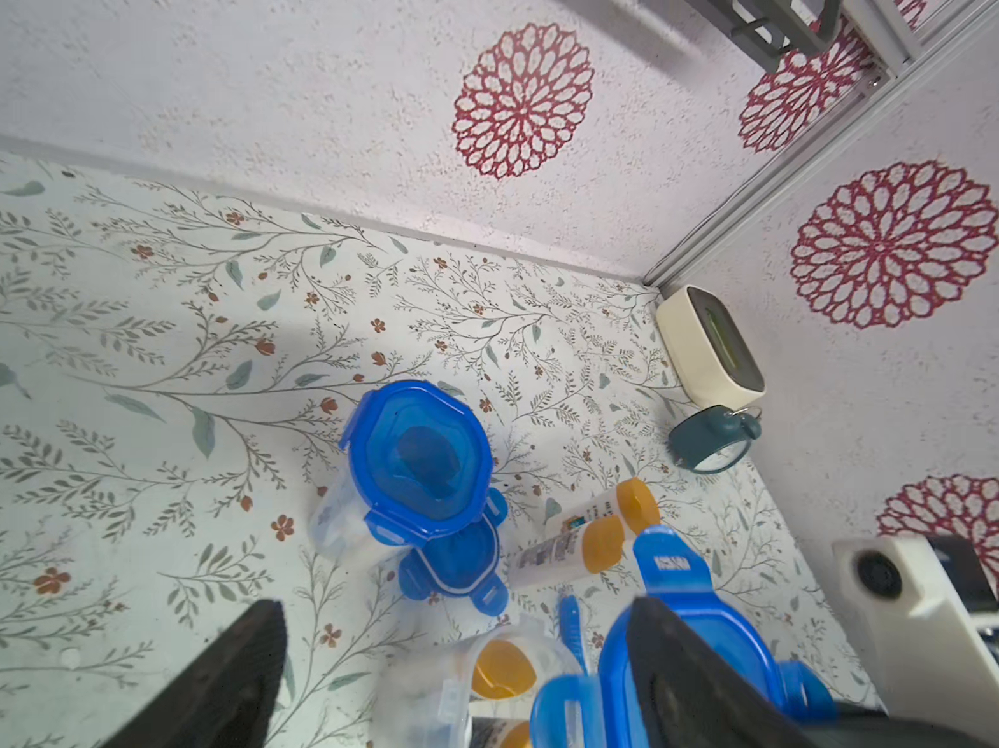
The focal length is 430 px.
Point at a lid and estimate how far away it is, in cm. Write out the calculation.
Pixel: (414, 438)
Opposite edges: (393, 383), (445, 535)
Apparent size = √((445 − 393)² + (535 − 383)²) = 161 px
Actual size ≈ 8.5 cm
Depth = focal length × actual size / apparent size = 430 × 8.5 / 161 = 22.7 cm
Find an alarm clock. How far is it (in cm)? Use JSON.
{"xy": [707, 348], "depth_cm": 67.0}
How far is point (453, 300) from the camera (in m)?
0.521
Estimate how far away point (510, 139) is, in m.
0.519
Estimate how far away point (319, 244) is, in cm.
46.4
